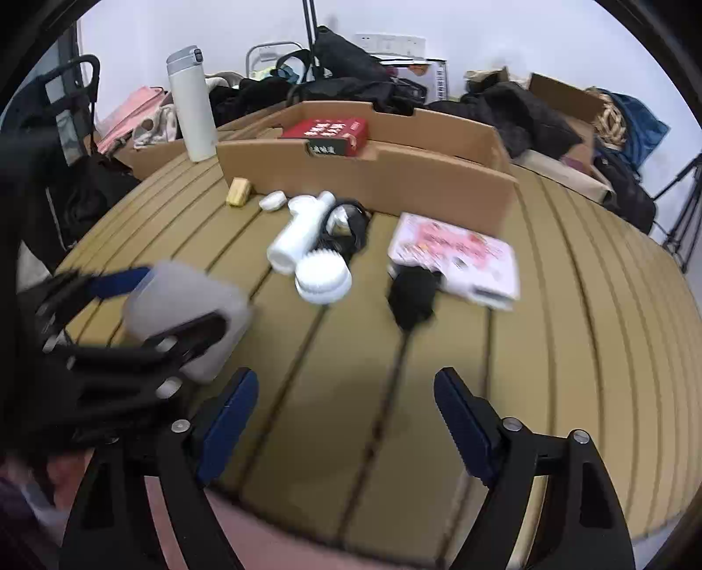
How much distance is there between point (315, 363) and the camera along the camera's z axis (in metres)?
0.164

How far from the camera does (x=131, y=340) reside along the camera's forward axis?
174 mm

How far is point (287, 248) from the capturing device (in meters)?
0.197

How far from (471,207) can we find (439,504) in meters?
0.224

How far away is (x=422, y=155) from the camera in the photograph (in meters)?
0.193

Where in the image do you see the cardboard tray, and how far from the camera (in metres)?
(373, 176), 0.224 metres

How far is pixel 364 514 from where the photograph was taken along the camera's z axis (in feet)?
0.353

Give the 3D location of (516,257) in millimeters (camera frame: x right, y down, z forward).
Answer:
(164, -39, 221)

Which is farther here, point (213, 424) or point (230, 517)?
point (230, 517)

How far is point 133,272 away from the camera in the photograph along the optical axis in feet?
0.488

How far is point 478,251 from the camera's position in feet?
0.654

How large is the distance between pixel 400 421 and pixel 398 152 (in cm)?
19.9

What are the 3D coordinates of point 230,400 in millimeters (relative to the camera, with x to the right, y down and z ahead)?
(-41, 36, 84)

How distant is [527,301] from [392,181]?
15.6 centimetres

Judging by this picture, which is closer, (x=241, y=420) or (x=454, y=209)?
(x=241, y=420)

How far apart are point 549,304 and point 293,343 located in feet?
0.700

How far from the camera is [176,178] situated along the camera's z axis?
1.187 ft

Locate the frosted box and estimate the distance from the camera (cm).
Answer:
[184, 311], 14.4 cm

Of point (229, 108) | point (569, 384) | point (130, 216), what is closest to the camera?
point (569, 384)
